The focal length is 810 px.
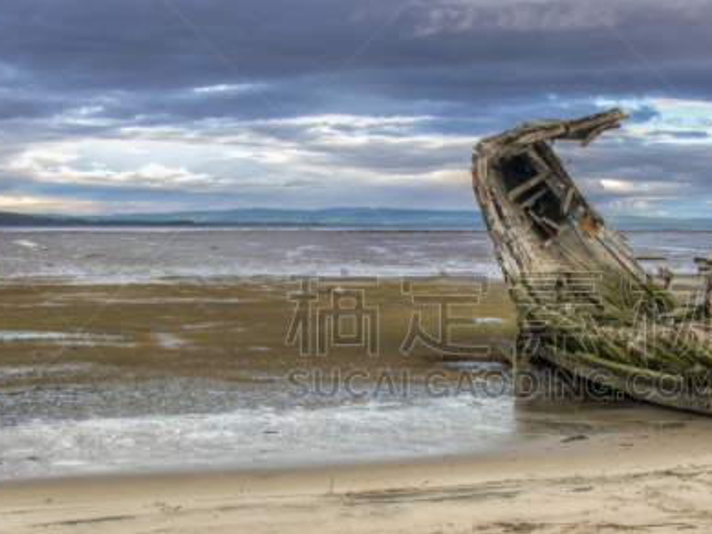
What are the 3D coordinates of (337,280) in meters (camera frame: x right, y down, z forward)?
(-0.55, 0.52, 29.18)

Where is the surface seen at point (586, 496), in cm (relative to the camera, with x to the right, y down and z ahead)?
(157, 157, 529)

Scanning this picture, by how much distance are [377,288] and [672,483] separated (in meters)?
20.7

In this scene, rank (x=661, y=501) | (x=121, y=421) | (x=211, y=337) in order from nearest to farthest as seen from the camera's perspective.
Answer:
(x=661, y=501) → (x=121, y=421) → (x=211, y=337)

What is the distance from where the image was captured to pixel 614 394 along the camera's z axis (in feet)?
33.6

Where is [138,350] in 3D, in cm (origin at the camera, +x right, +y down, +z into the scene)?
(-347, 140, 1403)

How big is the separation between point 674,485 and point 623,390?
14.3ft

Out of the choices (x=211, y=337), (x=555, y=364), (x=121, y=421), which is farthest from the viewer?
(x=211, y=337)

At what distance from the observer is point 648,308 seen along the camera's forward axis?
490 inches

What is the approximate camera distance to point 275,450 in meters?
8.07

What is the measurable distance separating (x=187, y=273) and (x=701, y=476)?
1123 inches

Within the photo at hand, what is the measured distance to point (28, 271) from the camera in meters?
33.8

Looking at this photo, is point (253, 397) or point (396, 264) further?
point (396, 264)

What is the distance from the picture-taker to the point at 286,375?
39.1 feet

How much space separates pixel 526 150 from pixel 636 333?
593cm

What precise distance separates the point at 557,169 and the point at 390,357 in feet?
16.4

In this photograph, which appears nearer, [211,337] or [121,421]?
[121,421]

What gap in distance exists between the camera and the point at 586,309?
12138 millimetres

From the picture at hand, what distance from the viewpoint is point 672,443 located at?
771 centimetres

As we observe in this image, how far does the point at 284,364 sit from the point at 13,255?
38.5 metres

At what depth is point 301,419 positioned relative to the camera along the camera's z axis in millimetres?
9345

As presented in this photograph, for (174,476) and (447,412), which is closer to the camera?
(174,476)

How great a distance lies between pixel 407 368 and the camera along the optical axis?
12508 millimetres
